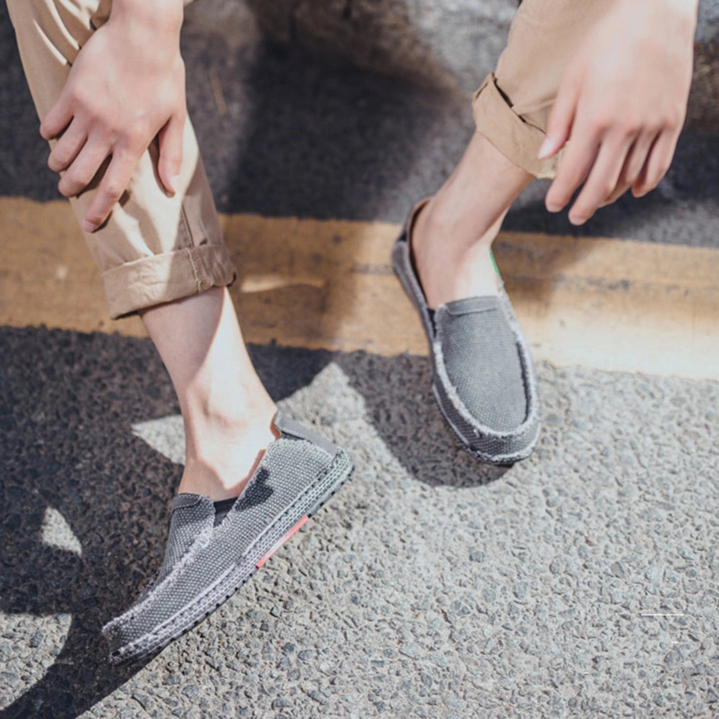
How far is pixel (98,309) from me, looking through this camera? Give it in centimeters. 117.9 centimeters
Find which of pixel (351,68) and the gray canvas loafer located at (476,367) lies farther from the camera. pixel (351,68)
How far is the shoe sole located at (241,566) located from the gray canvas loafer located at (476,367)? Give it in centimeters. 31.1 centimeters
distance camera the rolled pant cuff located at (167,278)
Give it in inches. 37.3 inches
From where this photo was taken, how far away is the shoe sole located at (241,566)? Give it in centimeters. 94.1 centimeters
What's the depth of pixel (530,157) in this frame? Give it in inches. 38.3 inches
